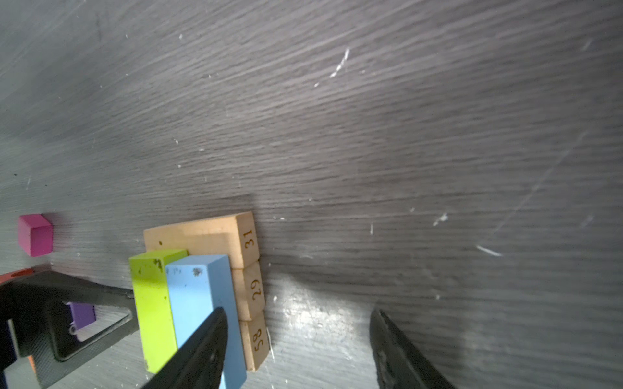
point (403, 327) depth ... 9.1 cm
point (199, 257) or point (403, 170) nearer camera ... point (403, 170)
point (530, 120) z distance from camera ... 7.1 cm
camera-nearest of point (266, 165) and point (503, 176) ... point (503, 176)
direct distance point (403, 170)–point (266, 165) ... 6.4 cm
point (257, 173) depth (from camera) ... 11.5 cm
